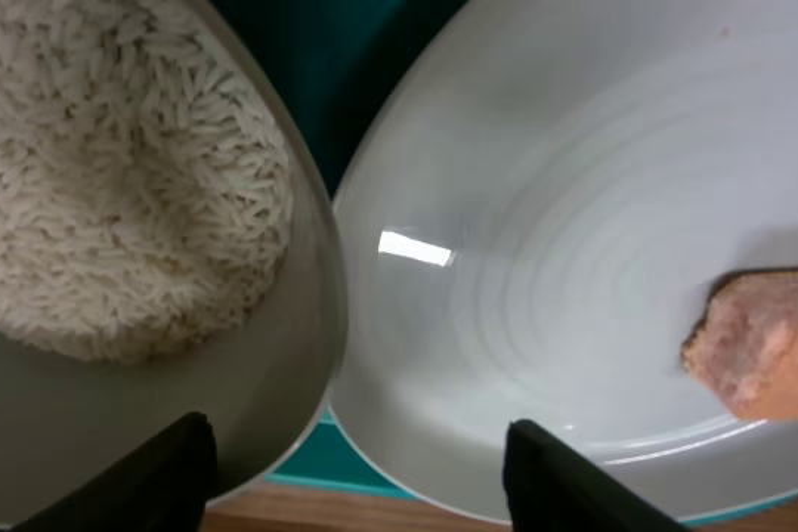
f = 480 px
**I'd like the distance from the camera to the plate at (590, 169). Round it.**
4 inches

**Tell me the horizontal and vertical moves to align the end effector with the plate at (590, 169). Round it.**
2 inches right; 2 inches up

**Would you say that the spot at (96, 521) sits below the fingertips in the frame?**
yes

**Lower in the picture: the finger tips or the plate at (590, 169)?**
the finger tips

